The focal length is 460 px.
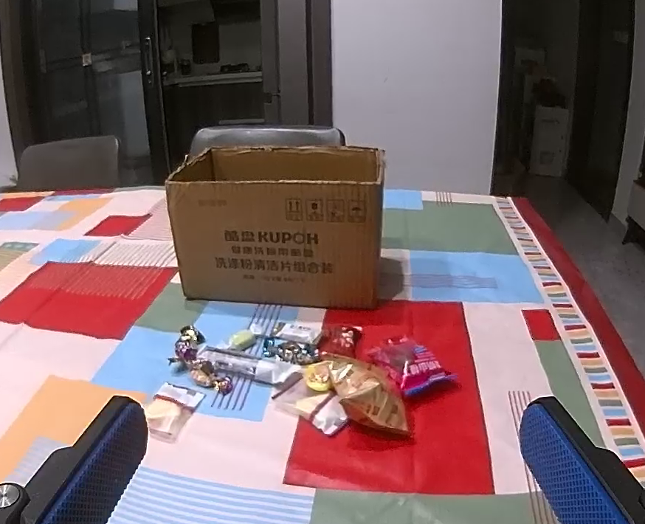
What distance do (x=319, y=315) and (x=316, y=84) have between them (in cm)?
123.8

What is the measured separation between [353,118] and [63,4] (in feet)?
4.736

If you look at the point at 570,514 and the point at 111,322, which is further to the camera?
the point at 111,322

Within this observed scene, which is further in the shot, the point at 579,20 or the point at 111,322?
the point at 579,20

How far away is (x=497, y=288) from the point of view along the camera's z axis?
541 mm

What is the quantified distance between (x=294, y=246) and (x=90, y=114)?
1.804 m

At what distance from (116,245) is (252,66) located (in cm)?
341.5

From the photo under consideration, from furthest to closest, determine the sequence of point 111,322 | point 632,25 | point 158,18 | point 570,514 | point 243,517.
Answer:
point 632,25, point 158,18, point 111,322, point 243,517, point 570,514

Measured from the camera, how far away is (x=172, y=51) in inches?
145.37

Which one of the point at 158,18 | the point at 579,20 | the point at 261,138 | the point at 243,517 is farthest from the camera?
the point at 579,20

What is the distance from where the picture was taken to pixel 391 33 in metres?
1.404

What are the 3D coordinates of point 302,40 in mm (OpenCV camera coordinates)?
(-77, -832, 1573)

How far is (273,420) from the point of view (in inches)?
14.32

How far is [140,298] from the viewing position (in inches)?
21.31

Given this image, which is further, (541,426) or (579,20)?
(579,20)

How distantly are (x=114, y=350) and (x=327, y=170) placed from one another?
0.341 metres

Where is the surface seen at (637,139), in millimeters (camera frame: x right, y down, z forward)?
(1840, -720, 2135)

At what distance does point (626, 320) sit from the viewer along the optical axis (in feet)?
5.297

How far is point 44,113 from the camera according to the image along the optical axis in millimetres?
1832

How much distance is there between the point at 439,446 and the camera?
1.086 feet

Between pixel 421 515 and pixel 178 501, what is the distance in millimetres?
175

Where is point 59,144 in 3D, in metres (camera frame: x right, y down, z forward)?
(-0.698, -0.311, 1.033)

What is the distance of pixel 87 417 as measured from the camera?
0.357 m
